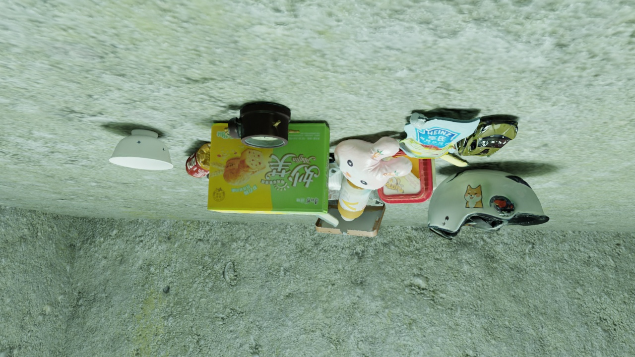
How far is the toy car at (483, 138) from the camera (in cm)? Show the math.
Endpoints: (461, 155), (510, 117)
Real size ≈ 10.8 cm
Size in the image = √((510 - 461)² + (155 - 117)²) = 62 px
Focal length ≈ 460 px
Depth = focal length × real size / size in the image = 460 × 10.8 / 62 = 80.1 cm
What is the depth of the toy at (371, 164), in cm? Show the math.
Endpoints: (337, 162), (411, 162)
Real size ≈ 14.4 cm
Size in the image = 411 - 337 = 74 px
Depth = focal length × real size / size in the image = 460 × 14.4 / 74 = 89.5 cm
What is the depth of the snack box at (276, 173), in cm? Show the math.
Endpoints: (209, 167), (328, 167)
Real size ≈ 21.1 cm
Size in the image = 328 - 209 = 119 px
Depth = focal length × real size / size in the image = 460 × 21.1 / 119 = 81.6 cm
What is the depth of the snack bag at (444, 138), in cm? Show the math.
Endpoints: (404, 125), (474, 131)
Real size ≈ 12.0 cm
Size in the image = √((474 - 404)² + (131 - 125)²) = 70 px
Depth = focal length × real size / size in the image = 460 × 12.0 / 70 = 78.9 cm
